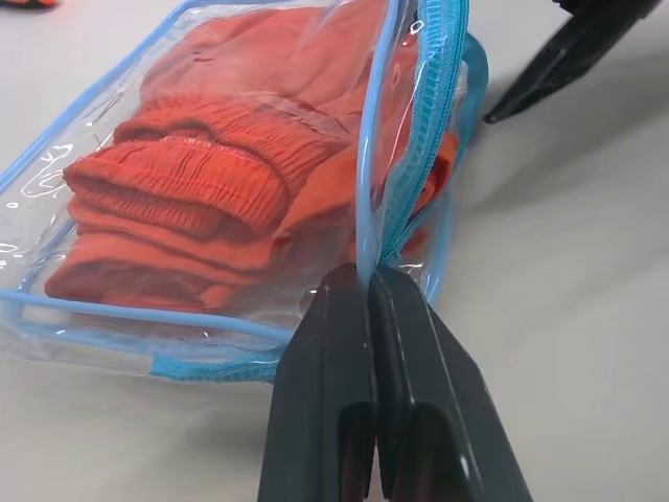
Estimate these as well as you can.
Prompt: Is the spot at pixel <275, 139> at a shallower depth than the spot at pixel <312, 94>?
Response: yes

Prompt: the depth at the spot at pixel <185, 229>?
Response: 133 mm

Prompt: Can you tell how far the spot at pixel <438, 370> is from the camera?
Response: 62 mm

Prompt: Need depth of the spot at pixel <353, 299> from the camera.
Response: 73 mm

